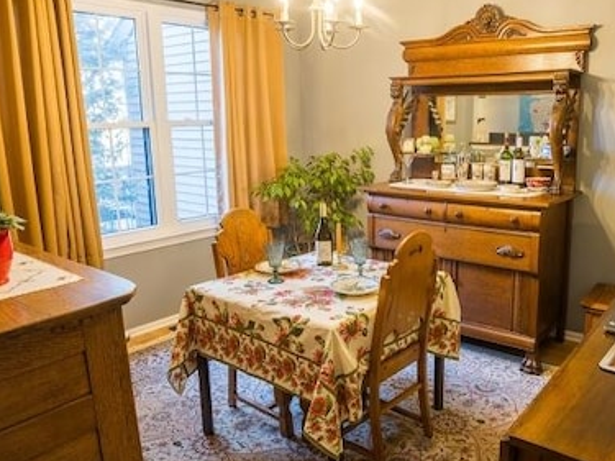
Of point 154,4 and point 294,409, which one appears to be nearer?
point 294,409

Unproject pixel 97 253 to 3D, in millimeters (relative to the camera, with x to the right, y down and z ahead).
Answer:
(-1206, 134, 3421)

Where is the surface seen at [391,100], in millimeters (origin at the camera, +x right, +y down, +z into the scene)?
(620, -948, 3906)

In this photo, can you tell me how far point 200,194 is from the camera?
13.6 feet

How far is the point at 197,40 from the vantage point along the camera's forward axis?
3.93m

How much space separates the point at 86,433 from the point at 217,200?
2669 mm

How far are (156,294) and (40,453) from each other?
7.81ft

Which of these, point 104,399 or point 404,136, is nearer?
point 104,399

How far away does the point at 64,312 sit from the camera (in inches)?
61.0

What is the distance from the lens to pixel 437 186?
11.4 feet

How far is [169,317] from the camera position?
13.2ft

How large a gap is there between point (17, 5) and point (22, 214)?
108cm

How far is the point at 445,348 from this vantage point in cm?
245

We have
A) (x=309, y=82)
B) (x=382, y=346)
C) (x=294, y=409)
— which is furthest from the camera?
(x=309, y=82)

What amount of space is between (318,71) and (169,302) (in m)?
2.09

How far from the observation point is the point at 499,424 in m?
2.47

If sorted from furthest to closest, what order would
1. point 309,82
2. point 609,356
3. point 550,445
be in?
point 309,82, point 609,356, point 550,445

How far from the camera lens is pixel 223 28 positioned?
383cm

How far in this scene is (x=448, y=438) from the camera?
7.80 feet

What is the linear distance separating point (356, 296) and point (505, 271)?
1254 millimetres

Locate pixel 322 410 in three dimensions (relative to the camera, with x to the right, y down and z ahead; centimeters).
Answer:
(6, 62, 188)

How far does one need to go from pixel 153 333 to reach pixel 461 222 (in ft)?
7.18

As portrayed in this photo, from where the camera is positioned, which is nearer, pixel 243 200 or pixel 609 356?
pixel 609 356
